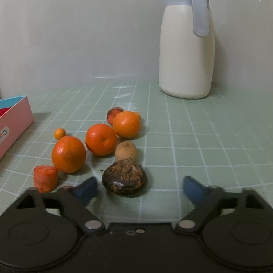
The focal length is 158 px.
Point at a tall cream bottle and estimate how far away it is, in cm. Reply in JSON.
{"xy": [186, 50], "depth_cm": 26.8}
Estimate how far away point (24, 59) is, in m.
0.42
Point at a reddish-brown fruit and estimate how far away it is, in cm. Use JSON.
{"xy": [113, 113], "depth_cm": 23.5}
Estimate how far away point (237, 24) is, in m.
0.30
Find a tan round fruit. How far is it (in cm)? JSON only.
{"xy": [126, 151], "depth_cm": 17.1}
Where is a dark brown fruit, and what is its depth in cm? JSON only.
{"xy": [124, 181], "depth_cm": 14.0}
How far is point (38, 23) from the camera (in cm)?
33.7
